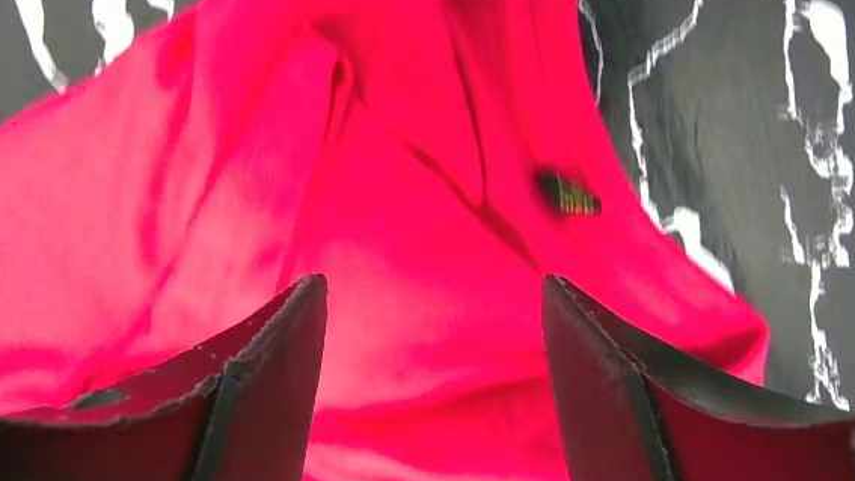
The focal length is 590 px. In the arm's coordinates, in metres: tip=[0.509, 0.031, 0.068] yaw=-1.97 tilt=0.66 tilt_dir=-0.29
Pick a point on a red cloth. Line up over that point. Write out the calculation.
Red cloth: pixel (350, 115)
Where the gripper would land: (445, 245)
Gap right in the picture ≈ -0.026 m
Gap up in the picture ≈ 0.042 m
Picture right, in the arm's axes = (cos(yaw), sin(yaw)) = (cos(-1.97), sin(-1.97)) = (-0.389, -0.921)
Picture up, in the arm's axes = (-sin(yaw), cos(yaw)) = (0.921, -0.389)
Move = gap right × picture right + gap up × picture up = -0.026 × (-0.389, -0.921) + 0.042 × (0.921, -0.389) = (0.049, 0.008) m
Goal = tip + move = (0.509, 0.031) + (0.049, 0.008) = (0.558, 0.039) m
Distance to move = √(0.049² + 0.008²) = 0.050 m
Lined up to begin with (within 0.02 m)? 0.050 ≥ 0.02, so no
